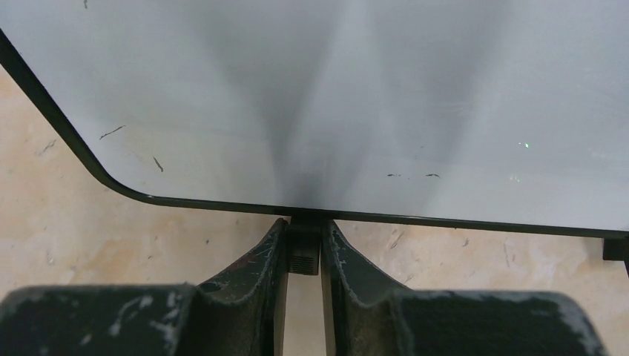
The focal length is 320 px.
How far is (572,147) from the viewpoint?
9.0cm

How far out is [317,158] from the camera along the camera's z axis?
101mm

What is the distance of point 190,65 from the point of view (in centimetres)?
7.7

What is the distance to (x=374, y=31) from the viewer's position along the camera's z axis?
0.220 ft

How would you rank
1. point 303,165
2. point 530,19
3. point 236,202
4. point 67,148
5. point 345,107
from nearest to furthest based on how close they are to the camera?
point 530,19, point 345,107, point 303,165, point 236,202, point 67,148

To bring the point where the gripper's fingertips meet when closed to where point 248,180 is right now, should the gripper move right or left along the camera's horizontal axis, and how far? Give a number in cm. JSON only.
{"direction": "left", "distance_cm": 1.9}

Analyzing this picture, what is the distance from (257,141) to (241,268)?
3.7 cm

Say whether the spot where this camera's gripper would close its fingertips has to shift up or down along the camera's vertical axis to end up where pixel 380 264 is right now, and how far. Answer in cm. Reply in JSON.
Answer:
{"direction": "down", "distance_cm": 2.0}

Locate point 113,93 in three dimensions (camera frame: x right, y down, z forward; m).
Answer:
(-0.055, -0.023, 0.086)

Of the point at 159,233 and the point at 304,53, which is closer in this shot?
the point at 304,53

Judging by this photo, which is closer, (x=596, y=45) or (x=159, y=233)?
(x=596, y=45)

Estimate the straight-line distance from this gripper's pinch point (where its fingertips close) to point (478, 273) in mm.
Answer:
89

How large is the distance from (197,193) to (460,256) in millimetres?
126

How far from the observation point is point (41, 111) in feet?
0.303

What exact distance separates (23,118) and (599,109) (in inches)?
8.65

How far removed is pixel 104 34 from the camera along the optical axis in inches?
2.85

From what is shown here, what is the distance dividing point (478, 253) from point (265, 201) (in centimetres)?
10.9

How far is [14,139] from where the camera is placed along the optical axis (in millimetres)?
148

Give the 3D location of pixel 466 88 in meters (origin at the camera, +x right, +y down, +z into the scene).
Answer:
(0.037, -0.022, 0.077)

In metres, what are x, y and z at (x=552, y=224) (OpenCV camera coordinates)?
(0.093, 0.017, 0.124)

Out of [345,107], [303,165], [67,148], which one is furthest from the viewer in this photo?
[67,148]

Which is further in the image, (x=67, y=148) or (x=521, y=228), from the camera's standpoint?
(x=67, y=148)

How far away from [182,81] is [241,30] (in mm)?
23

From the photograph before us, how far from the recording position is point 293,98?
0.083 m

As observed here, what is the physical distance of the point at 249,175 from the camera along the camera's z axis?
4.36 inches

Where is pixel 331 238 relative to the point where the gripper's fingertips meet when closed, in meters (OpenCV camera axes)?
(0.010, 0.000, -0.035)

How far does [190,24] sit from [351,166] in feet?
0.194
